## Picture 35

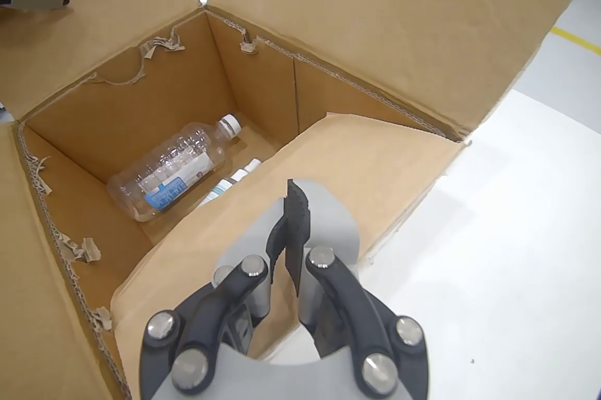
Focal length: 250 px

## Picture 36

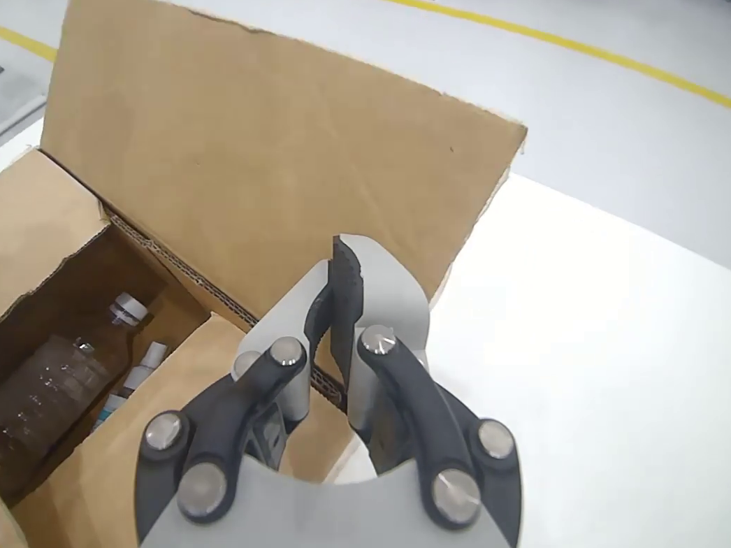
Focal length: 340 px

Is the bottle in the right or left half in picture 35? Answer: Left
